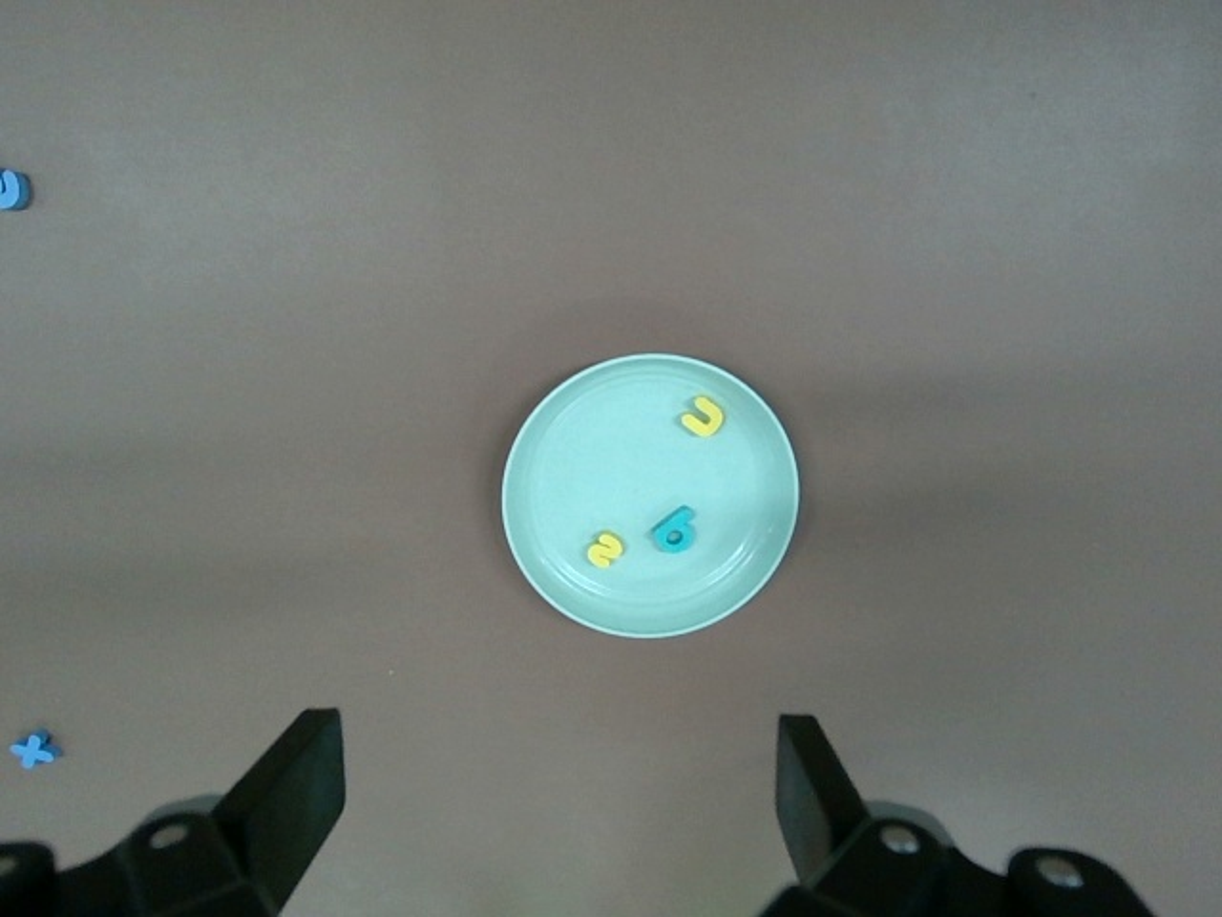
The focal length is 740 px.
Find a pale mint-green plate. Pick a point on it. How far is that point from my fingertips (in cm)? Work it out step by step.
Where the fingertips would meet: at (566, 730), depth ~ 16.4 cm
Pale mint-green plate: at (604, 459), depth ~ 50.5 cm
Ahead = object depth - fingertip depth = 50.5 - 16.4 = 34.1 cm
Right of the fingertips ~ 0.3 cm
Down from the fingertips ~ -6.1 cm
Distance = sqrt(ahead**2 + right**2 + down**2) = sqrt(34.1**2 + 0.3**2 + (-6.1)**2) = 34.6 cm
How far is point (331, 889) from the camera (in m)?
0.594
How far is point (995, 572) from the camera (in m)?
0.541
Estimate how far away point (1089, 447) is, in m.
0.518
